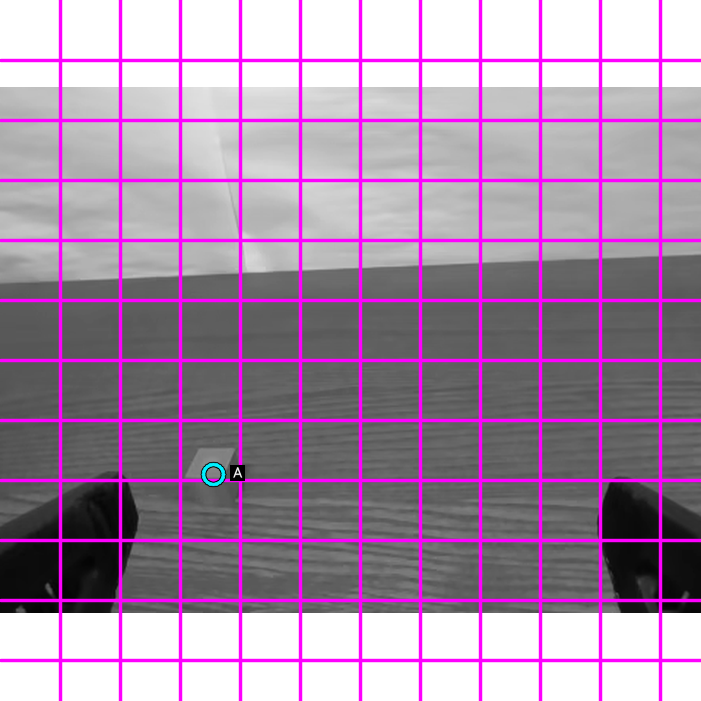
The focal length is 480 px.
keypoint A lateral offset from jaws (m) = left: 0.108
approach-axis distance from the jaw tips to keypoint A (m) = 0.139
